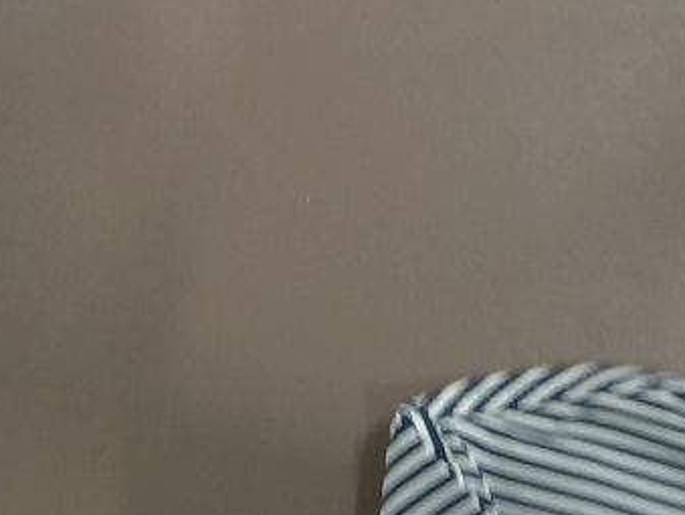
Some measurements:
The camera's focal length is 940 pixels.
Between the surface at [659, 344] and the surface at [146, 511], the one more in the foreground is the surface at [146, 511].
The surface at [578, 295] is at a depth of 325 millimeters.
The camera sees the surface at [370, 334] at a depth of 307 millimeters.
